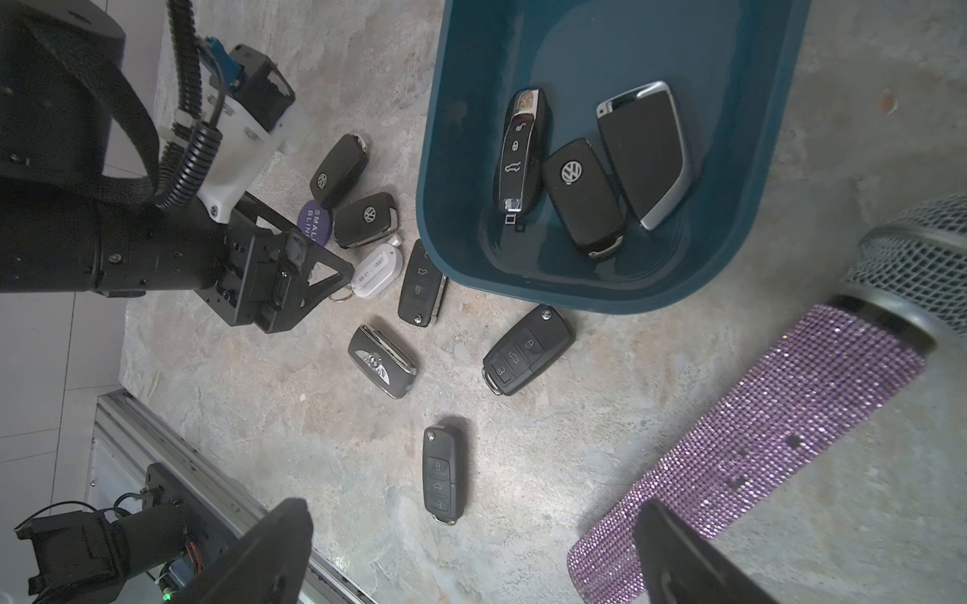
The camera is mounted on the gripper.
To approach the purple rhinestone microphone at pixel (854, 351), should a gripper at the image's centre head right or left in the picture?
A. left B. right
Answer:
B. right
Someone directly in front of the camera, looking back at it, wants to face the purple rhinestone microphone. Should they turn left or right?
A. right B. left
Answer:
B. left
A robot ignoring depth compares the image sizes of the black car key at pixel (539, 338) and the purple rhinestone microphone. Would it underestimate or overestimate the true size of the black car key at pixel (539, 338) relative to the purple rhinestone microphone?
A. underestimate B. overestimate
Answer:
A. underestimate
In a depth map coloured red for near and blue for far, would the black car key at pixel (539, 338) be bluer than the purple rhinestone microphone?
A. no B. yes
Answer:
B. yes
